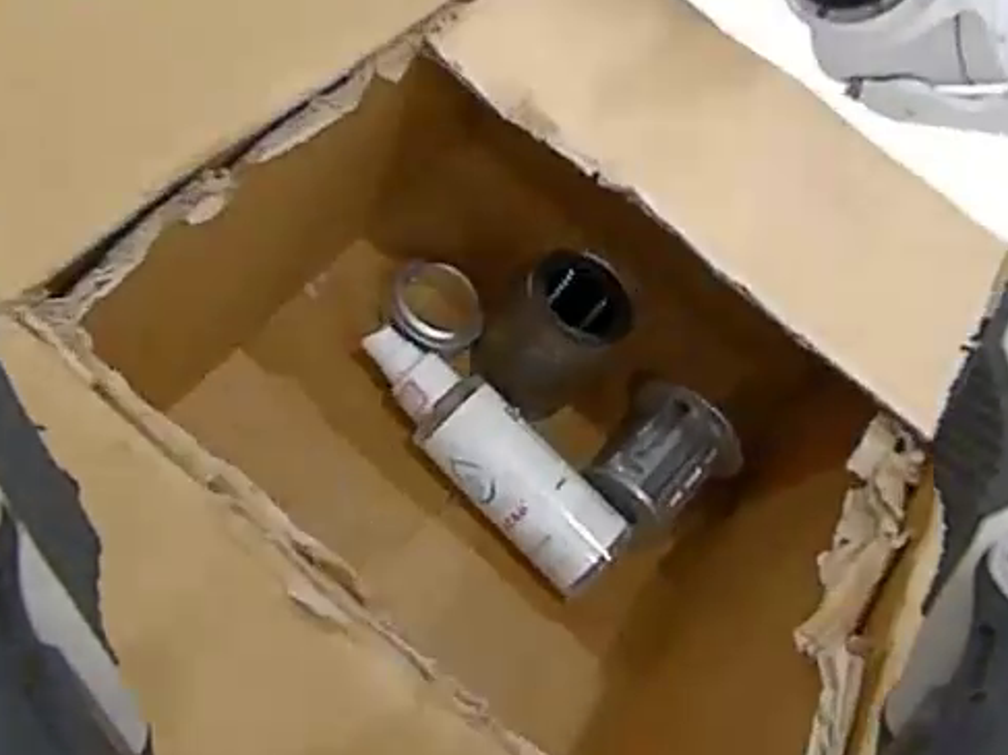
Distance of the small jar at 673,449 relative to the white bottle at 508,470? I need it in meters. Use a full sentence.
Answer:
The vector from the white bottle at 508,470 to the small jar at 673,449 has a length of 0.078 meters.
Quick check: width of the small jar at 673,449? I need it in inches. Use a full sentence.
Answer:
For the small jar at 673,449, the width is 1.8 inches.
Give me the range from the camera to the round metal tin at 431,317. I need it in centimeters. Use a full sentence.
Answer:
The round metal tin at 431,317 is at a depth of 45.4 centimeters.
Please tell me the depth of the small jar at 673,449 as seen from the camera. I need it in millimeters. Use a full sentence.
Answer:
The distance from the camera to the small jar at 673,449 is 433 millimeters.
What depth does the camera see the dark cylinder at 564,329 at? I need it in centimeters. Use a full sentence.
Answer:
In camera coordinates, the dark cylinder at 564,329 has a depth of 40.4 centimeters.
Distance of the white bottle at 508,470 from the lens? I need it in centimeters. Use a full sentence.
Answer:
The z-distance from the camera to the white bottle at 508,470 is 40.6 centimeters.
